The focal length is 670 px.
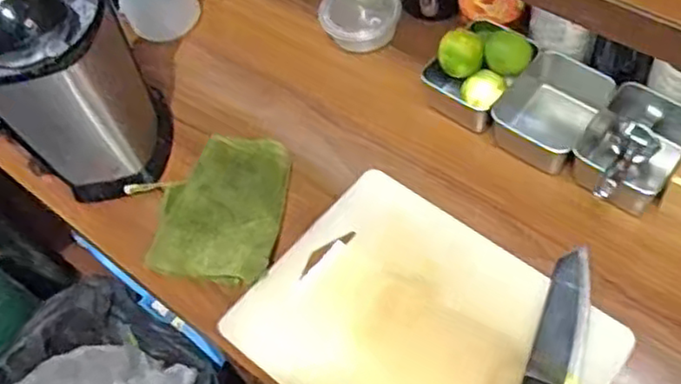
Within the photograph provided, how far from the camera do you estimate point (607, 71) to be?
778 mm

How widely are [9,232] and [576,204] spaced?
3.756 feet

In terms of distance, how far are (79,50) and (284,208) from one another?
264 millimetres

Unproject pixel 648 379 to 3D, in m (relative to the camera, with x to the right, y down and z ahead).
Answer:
(0.299, 0.182, 0.629)

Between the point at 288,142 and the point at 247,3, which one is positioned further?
the point at 247,3

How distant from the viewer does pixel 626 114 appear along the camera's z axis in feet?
2.549

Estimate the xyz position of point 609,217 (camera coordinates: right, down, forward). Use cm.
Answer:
(30.1, 2.9, 72.1)

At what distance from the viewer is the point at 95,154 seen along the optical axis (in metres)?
0.805

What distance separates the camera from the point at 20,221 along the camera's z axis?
1.434 metres

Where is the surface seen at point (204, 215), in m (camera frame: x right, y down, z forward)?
(-0.145, 0.025, 0.768)

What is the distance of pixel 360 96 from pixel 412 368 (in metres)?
0.364

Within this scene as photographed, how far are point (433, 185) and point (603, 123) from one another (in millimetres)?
218

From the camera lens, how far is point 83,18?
2.413 feet

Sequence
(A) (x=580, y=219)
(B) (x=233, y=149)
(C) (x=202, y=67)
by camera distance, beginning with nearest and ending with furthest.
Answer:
(A) (x=580, y=219)
(B) (x=233, y=149)
(C) (x=202, y=67)

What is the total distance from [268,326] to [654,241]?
1.388 ft

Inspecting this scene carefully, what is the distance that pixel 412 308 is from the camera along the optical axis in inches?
28.03

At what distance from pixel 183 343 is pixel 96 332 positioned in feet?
0.755

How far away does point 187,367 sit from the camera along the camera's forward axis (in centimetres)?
112.7

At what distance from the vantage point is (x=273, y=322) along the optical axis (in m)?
0.722

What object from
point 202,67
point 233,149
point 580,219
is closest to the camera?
point 580,219

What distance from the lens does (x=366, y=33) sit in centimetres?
90.9

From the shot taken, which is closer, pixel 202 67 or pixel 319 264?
pixel 319 264

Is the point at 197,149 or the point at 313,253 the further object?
the point at 197,149
